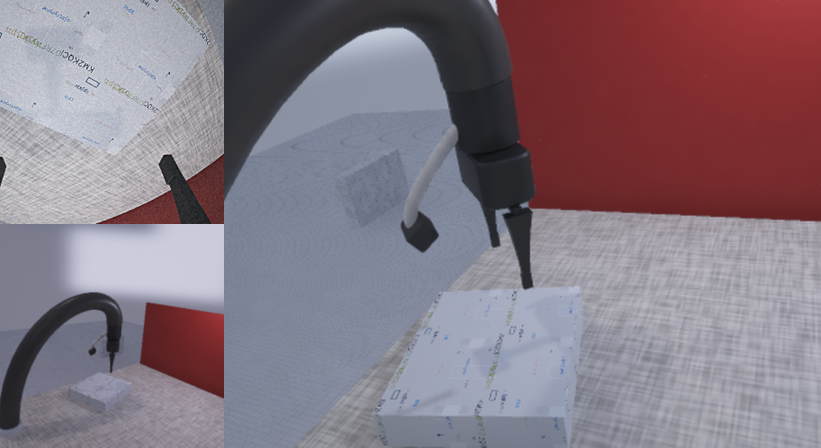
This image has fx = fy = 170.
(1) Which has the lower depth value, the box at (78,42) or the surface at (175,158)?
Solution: the box at (78,42)
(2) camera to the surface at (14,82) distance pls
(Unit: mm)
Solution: 159 mm
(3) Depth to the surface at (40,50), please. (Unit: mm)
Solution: 149 mm
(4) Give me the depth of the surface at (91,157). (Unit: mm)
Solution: 318 mm
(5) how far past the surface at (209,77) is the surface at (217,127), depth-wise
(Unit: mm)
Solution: 85 mm
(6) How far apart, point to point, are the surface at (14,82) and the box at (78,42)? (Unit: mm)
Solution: 80 mm
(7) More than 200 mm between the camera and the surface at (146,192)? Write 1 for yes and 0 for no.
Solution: 1
